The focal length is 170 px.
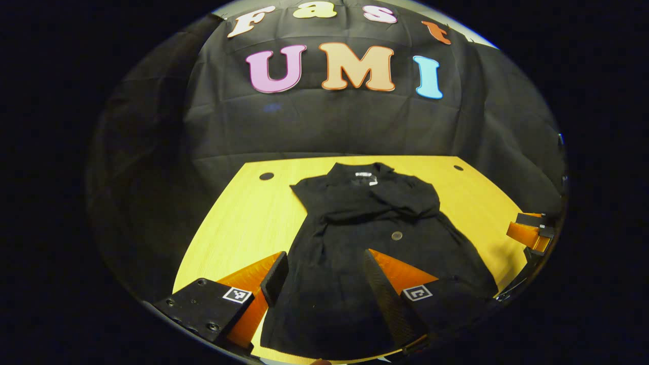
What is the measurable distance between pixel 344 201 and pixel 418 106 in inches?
26.07

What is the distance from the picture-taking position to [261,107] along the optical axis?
2.096 ft

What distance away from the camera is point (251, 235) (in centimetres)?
29.4

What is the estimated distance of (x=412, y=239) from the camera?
26.0 cm

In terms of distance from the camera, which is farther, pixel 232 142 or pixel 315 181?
pixel 232 142

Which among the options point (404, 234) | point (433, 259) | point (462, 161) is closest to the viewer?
point (433, 259)

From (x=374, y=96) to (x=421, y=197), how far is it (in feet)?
1.80

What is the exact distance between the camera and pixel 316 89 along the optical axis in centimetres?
59.2

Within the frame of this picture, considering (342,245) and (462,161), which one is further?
(462,161)

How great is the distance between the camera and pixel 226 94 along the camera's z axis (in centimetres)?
58.8

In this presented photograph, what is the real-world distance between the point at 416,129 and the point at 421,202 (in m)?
0.56

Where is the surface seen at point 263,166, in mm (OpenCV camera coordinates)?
(-238, -73, 595)

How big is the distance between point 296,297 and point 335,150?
0.70m

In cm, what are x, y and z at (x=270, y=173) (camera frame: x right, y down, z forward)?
(-18.8, -3.4, 53.5)

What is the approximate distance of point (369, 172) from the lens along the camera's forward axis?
0.50m

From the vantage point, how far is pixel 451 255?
0.20 meters

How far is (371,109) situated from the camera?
63.5cm
